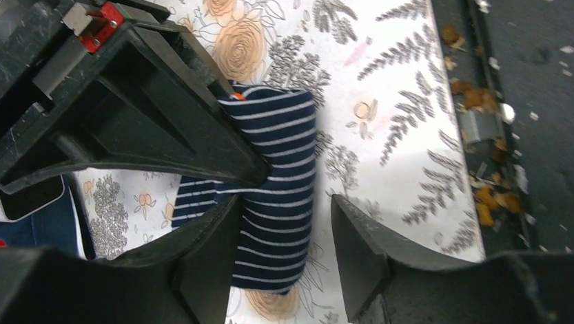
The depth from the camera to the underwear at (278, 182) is 14.2 centimeters.
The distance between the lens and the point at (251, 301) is 18.5 centimeters.
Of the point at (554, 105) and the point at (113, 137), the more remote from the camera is the point at (113, 137).
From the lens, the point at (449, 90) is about 12.5 centimeters away.
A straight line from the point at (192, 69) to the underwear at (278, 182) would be 7.1 centimeters long.
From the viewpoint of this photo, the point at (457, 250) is 12.4 centimeters away.
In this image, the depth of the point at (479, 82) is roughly 13.0 centimeters.
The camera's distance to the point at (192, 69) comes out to 14.7 centimeters.
